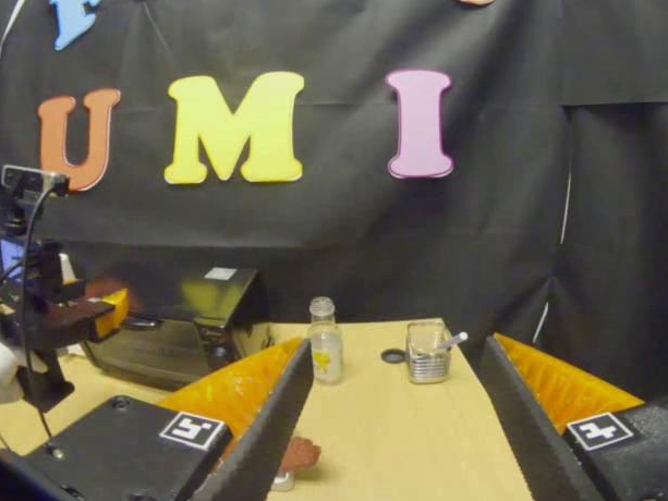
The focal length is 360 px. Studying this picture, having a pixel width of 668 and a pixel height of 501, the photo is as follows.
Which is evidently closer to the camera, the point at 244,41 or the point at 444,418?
the point at 444,418

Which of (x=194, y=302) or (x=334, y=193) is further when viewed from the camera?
(x=334, y=193)

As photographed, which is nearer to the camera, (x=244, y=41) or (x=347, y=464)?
(x=347, y=464)

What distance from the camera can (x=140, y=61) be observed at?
0.682 meters

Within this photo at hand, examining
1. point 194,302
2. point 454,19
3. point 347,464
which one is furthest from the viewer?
point 454,19

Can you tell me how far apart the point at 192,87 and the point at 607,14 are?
105.9 centimetres

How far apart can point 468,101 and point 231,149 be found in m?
0.597

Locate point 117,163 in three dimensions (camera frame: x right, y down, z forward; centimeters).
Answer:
(-59.9, -23.5, 78.3)

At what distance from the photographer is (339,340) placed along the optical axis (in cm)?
58.3

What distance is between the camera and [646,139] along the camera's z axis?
46.1 centimetres

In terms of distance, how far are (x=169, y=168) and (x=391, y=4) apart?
0.735m

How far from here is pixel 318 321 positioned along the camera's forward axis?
56.4 cm

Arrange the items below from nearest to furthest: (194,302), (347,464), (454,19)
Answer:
(347,464), (194,302), (454,19)

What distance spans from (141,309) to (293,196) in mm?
478

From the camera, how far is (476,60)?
68.5 cm

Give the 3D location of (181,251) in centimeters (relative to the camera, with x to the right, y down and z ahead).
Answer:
(-40.5, 1.2, 86.1)

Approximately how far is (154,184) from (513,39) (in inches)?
41.10

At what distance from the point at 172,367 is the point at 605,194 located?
99.3cm

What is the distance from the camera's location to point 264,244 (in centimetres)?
86.5

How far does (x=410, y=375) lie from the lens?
22.94 inches

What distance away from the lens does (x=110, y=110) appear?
0.730 metres

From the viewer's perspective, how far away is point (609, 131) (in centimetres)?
57.3

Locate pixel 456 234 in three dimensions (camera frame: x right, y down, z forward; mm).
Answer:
(311, -42, 852)
